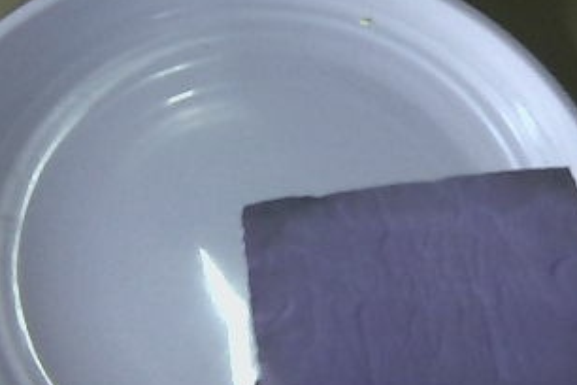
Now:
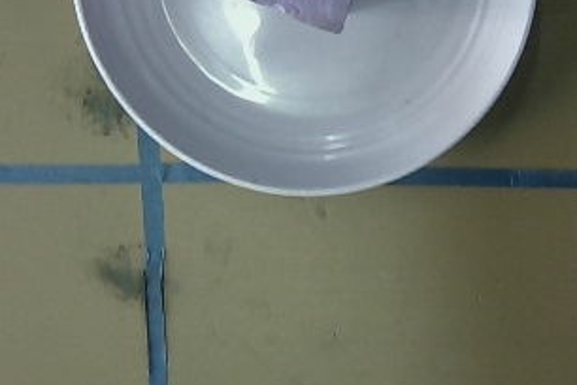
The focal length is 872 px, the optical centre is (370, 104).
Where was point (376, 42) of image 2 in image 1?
hidden
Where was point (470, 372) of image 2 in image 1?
out of view
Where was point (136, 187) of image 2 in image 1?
out of view
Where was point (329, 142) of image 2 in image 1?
out of view
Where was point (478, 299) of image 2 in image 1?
out of view
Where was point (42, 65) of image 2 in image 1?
out of view
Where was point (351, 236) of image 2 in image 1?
out of view
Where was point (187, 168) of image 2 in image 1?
out of view
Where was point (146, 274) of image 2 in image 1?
out of view
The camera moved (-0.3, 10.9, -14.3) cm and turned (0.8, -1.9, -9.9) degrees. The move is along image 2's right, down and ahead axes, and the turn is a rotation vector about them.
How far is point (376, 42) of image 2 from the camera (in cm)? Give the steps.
In image 1: hidden, so can't triangulate
Depth: about 39.9 cm
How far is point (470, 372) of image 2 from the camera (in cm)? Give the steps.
In image 1: out of view, so can't triangulate
Depth: about 44.4 cm
